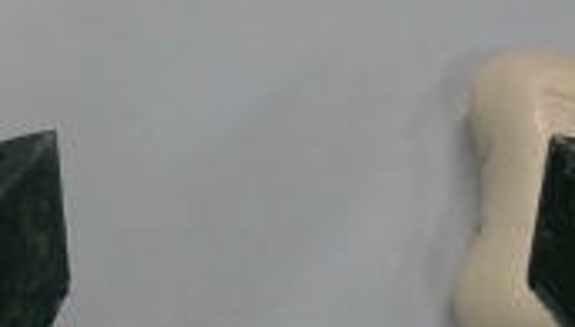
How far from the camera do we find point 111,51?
0.240 metres

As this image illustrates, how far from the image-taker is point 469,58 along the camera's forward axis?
0.802 feet

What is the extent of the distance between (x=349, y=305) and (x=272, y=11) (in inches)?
4.04

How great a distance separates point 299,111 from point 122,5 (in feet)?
0.235

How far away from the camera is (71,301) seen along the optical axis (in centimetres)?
20.7

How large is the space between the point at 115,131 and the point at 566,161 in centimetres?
15.7

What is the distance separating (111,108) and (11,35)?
0.045 metres

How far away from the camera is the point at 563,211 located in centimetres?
10.3

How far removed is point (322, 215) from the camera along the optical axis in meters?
0.221

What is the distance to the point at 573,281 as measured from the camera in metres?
0.100

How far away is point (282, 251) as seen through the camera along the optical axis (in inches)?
8.47

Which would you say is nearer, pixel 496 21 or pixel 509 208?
pixel 509 208

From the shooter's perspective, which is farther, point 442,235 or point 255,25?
point 255,25

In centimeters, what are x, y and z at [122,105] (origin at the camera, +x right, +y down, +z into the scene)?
(-5.3, -1.9, 23.2)

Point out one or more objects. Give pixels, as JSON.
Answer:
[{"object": "soap bar", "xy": [536, 141]}]

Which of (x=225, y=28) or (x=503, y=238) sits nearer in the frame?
(x=503, y=238)

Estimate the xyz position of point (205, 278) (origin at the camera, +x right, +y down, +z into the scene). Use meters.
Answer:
(-0.024, 0.034, 0.211)

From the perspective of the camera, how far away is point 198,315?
0.207 meters
